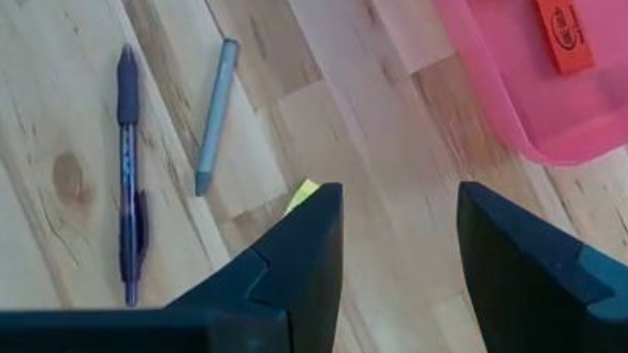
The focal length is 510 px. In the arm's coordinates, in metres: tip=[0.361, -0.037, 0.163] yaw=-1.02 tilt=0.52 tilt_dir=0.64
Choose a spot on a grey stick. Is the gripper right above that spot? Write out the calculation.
Grey stick: at (213, 116)
Spot straight below the gripper: (392, 202)
Offset right in the picture ≈ -0.099 m
Offset up in the picture ≈ 0.047 m
Picture right, in the arm's axes = (cos(yaw), sin(yaw)) = (cos(-1.02), sin(-1.02)) = (0.523, -0.852)
Picture up, in the arm's axes = (-sin(yaw), cos(yaw)) = (0.852, 0.523)
Move = offset right × picture right + offset up × picture up = -0.099 × (0.523, -0.852) + 0.047 × (0.852, 0.523) = (-0.012, 0.109) m
Goal = tip + move = (0.361, -0.037) + (-0.012, 0.109) = (0.349, 0.072) m
Length of the move = √((-0.012)² + 0.109²) = 0.110 m
Lined up (within 0.02 m)? 0.110 ≥ 0.02, so no
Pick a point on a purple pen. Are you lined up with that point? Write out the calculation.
Purple pen: at (128, 172)
Spot straight below the gripper: (392, 202)
Offset right in the picture ≈ -0.145 m
Offset up in the picture ≈ 0.015 m
Picture right, in the arm's axes = (cos(yaw), sin(yaw)) = (cos(-1.02), sin(-1.02)) = (0.523, -0.852)
Picture up, in the arm's axes = (-sin(yaw), cos(yaw)) = (0.852, 0.523)
Move = offset right × picture right + offset up × picture up = -0.145 × (0.523, -0.852) + 0.015 × (0.852, 0.523) = (-0.063, 0.131) m
Goal = tip + move = (0.361, -0.037) + (-0.063, 0.131) = (0.298, 0.094) m
Length of the move = √((-0.063)² + 0.131²) = 0.145 m
Lined up (within 0.02 m)? 0.145 ≥ 0.02, so no
